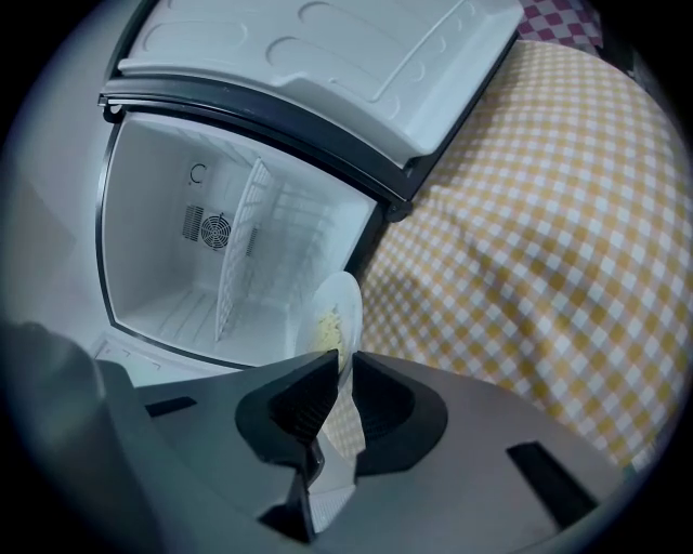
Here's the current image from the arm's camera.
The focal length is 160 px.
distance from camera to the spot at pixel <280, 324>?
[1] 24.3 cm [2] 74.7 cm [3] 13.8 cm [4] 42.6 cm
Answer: 4
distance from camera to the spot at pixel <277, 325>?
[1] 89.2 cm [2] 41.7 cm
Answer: 2
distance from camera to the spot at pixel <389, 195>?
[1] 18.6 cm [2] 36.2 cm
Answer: 1
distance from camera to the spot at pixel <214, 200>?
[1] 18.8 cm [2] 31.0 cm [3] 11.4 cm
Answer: 2
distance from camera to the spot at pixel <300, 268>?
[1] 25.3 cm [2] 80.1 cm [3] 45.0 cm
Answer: 3
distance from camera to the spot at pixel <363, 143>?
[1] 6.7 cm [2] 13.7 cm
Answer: 2
